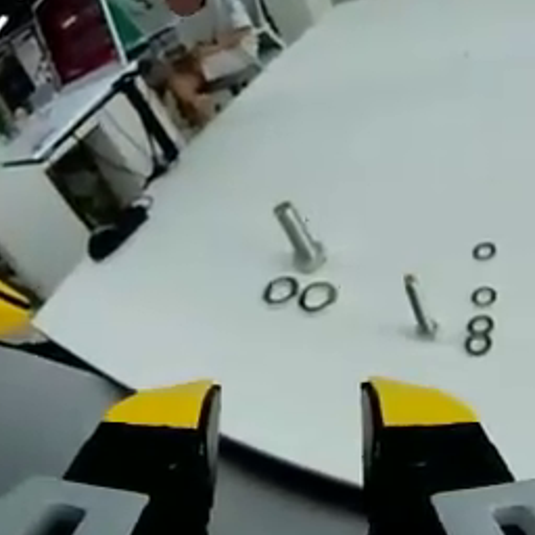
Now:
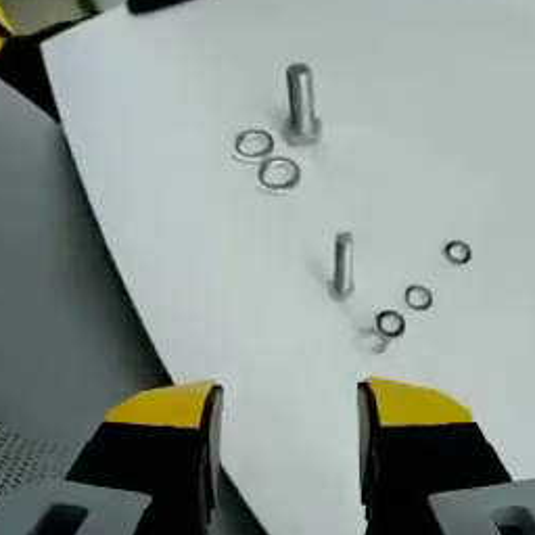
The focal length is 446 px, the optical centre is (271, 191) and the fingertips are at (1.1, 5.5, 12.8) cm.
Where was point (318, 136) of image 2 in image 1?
[325, 253]
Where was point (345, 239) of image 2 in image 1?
[411, 280]
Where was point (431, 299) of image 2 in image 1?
[494, 293]
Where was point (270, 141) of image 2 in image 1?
[292, 280]
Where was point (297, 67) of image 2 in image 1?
[281, 206]
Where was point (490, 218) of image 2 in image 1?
[489, 216]
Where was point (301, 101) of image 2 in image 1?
[298, 233]
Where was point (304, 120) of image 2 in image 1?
[308, 247]
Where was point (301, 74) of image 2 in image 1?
[287, 210]
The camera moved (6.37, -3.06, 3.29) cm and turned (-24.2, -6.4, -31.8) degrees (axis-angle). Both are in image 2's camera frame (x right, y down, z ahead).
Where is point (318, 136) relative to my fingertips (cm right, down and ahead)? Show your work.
In image 1: (325, 253)
Lens distortion: small
With the camera's turn undone = (325, 253) rotated by (24.2, 6.4, 31.8) degrees = (386, 105)
Disparity in x = 386 − 318 = 68 px
Pixels from centre = 386 − 271 = 115 px
Depth = (focal length × move right − pixels from centre × move ahead) / disparity = (446 × 6.37 − 115 × 3.29) / 68 = (2841.02 − 378.35) / 68 = 2462.67 / 68 = 36.2 cm
Right of the camera = (x − centre x) × depth / focal length = (318 − 271) × 36.2 / 446 = 3.8 cm
Down from the camera = (y − centre y) × depth / focal length = (136 − 191) × 36.2 / 446 = -4.5 cm
From the fingertips = (right, down, depth) − fingertips = (3.8, -4.5, 36.2) − (1.1, 5.5, 12.8) = (2.7, -10.0, 23.4) cm
Between the fingers? no
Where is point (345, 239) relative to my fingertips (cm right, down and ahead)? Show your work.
In image 1: (411, 280)
Lens distortion: small
With the camera's turn undone = (411, 280) rotated by (24.2, 6.4, 31.8) degrees = (443, 174)
Disparity in x = 443 − 345 = 98 px
Pixels from centre = 443 − 271 = 172 px
Depth = (focal length × move right − pixels from centre × move ahead) / disparity = (446 × 6.37 − 172 × 3.29) / 98 = (2841.02 − 565.88) / 98 = 2275.14 / 98 = 23.2 cm
Right of the camera = (x − centre x) × depth / focal length = (345 − 271) × 23.2 / 446 = 3.8 cm
Down from the camera = (y − centre y) × depth / focal length = (239 − 191) × 23.2 / 446 = 2.5 cm
From the fingertips = (right, down, depth) − fingertips = (3.8, 2.5, 23.2) − (1.1, 5.5, 12.8) = (2.7, -3.0, 10.4) cm
Between the fingers? no
